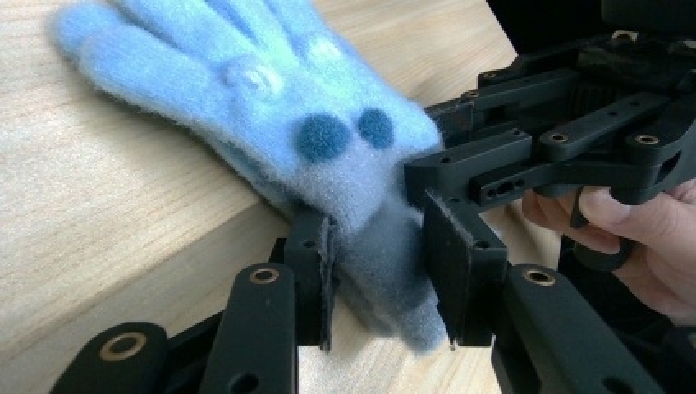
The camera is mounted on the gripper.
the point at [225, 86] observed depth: 0.091 metres.
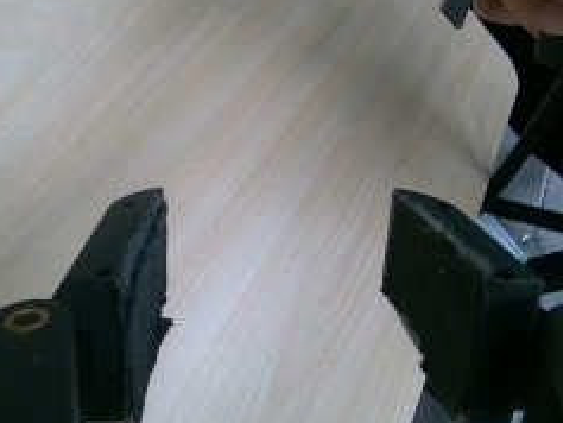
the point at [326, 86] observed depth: 0.287 metres.
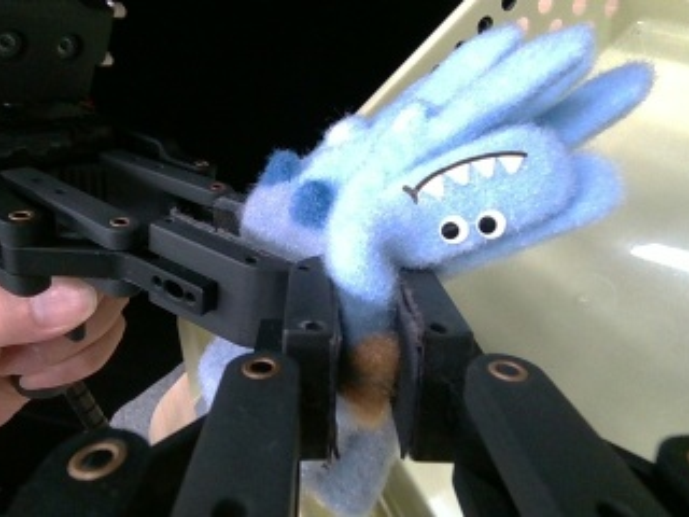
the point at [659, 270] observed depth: 0.200 metres.
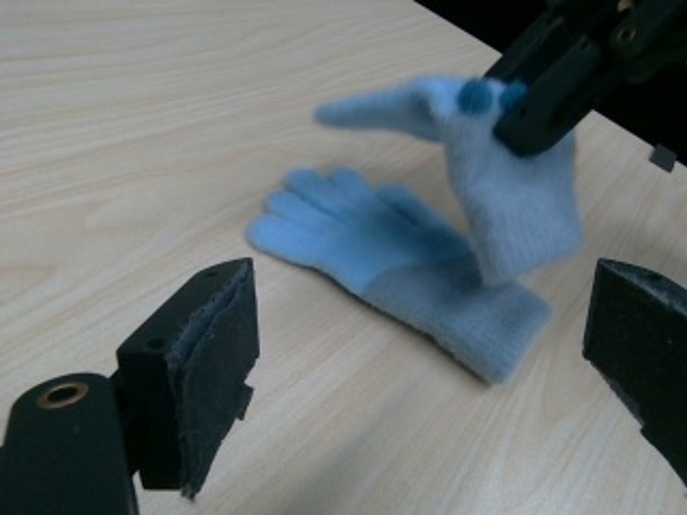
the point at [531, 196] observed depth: 0.159 metres.
